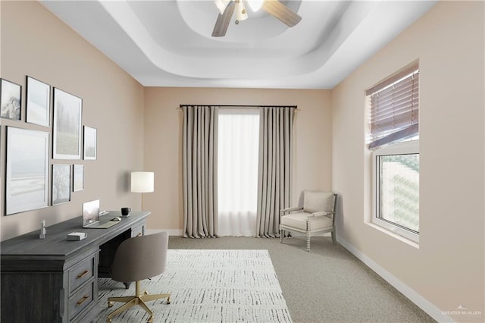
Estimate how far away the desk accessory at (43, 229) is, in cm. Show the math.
Endpoints: (44, 219), (41, 239)
Actual span ≈ 14.6 cm
Span in pixels = √((44 − 41)² + (239 − 219)²) = 20 px
Focal length ≈ 280 px
Depth = focal length × actual span / span in pixels = 280 × 14.6 / 20 = 204.4 cm
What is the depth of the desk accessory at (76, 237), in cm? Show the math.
Endpoints: (66, 236), (86, 236)
Actual span ≈ 14.7 cm
Span in pixels = 86 − 66 = 20 px
Depth = focal length × actual span / span in pixels = 280 × 14.7 / 20 = 205.8 cm
